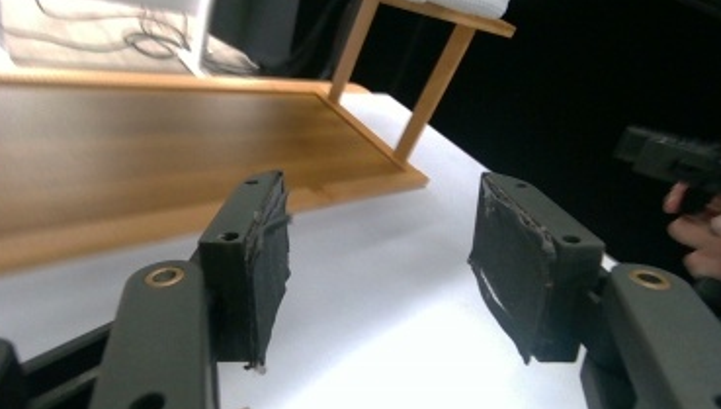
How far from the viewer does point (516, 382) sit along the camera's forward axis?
30.8cm

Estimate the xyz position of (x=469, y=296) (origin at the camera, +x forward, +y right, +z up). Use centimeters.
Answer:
(36.8, 9.5, -8.0)

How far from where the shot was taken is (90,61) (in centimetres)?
172.6

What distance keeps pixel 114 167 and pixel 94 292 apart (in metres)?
0.12

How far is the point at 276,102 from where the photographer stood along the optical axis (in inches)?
20.26

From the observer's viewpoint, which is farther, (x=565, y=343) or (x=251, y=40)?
(x=251, y=40)

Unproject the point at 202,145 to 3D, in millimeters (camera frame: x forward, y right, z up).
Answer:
(383, -143, 53)

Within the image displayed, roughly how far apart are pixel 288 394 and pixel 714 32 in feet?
3.89

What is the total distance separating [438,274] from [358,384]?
0.479 feet

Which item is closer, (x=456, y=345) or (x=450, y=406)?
(x=450, y=406)

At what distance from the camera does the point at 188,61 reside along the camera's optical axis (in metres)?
2.07

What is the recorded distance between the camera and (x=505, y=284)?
0.10 m

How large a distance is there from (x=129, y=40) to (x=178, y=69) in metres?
0.30

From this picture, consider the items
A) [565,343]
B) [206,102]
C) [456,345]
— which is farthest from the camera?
[206,102]

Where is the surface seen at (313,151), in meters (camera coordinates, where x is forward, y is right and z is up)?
(0.456, -0.050, 0.056)

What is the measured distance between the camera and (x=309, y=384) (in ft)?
0.80

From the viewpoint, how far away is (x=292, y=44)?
1.91m

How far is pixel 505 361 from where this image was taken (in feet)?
1.05

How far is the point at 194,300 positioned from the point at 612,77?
1.23 metres

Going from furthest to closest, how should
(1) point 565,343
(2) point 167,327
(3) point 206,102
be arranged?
1. (3) point 206,102
2. (1) point 565,343
3. (2) point 167,327

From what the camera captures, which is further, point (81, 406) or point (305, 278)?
point (305, 278)

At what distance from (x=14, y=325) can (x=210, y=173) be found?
0.18m

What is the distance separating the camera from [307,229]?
35.2 centimetres
